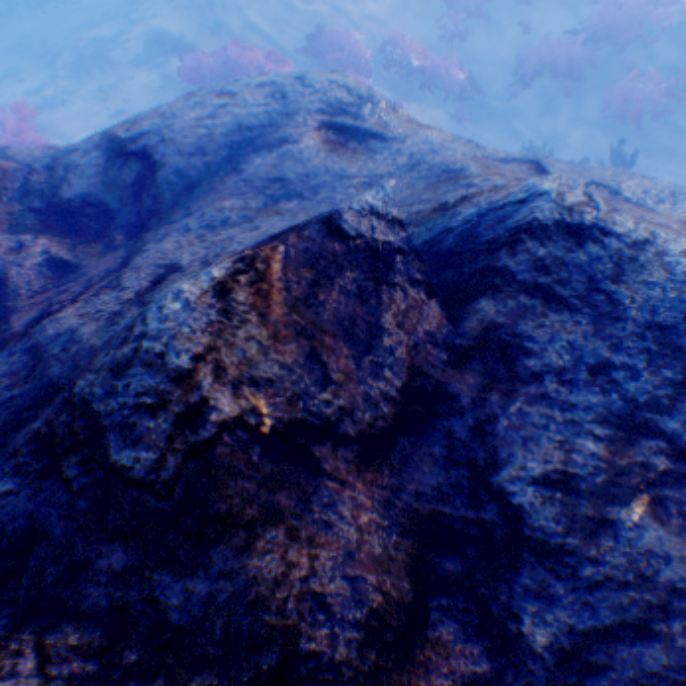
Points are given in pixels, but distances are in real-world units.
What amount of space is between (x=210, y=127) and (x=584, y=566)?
474 cm

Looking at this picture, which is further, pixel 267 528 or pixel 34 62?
pixel 34 62

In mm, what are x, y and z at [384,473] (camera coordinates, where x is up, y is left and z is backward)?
(-650, -228, -3314)

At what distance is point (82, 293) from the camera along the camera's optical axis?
15.0ft

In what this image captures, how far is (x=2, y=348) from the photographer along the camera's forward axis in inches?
165

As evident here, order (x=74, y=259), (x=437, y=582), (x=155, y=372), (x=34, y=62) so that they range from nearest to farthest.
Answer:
(x=155, y=372) < (x=437, y=582) < (x=74, y=259) < (x=34, y=62)

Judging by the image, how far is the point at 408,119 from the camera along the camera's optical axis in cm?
646

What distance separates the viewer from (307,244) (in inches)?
114

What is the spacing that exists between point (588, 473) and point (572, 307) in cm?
93

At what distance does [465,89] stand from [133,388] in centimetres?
1548

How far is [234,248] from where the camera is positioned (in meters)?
4.34

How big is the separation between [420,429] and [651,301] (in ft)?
5.15

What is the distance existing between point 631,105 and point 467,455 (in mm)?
13880

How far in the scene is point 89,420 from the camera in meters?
2.55

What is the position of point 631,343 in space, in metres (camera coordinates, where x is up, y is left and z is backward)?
(0.01, -1.67, -3.53)

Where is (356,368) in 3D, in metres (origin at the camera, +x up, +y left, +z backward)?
(-0.11, -0.08, -3.10)

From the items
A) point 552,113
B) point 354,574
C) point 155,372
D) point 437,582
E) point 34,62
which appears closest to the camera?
point 155,372

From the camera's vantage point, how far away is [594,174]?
6.06 meters

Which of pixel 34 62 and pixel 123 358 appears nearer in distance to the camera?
pixel 123 358

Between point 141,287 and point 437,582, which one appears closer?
point 437,582

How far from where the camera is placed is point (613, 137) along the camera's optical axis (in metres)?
14.3

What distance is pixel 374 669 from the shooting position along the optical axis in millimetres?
2783

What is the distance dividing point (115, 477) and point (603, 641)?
92.1 inches
